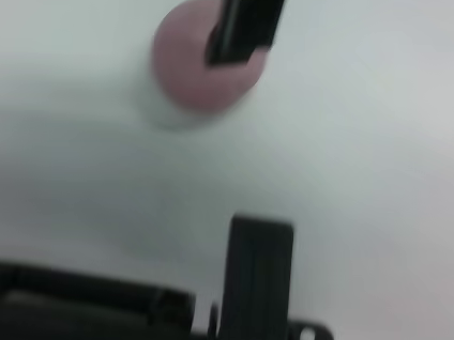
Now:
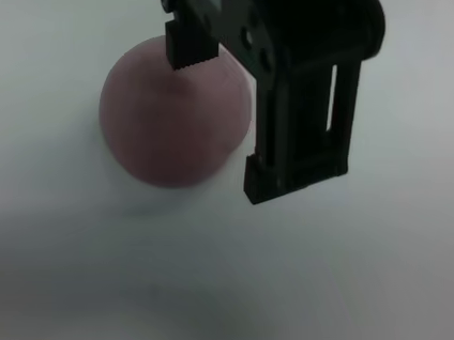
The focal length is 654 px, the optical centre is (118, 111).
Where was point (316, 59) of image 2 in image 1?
moved
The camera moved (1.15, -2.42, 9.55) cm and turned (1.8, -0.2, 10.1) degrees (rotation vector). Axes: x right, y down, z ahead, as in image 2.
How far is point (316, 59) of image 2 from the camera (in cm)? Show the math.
Same point in image 1: it moved, so can't triangulate
Estimated depth ≈ 13.9 cm
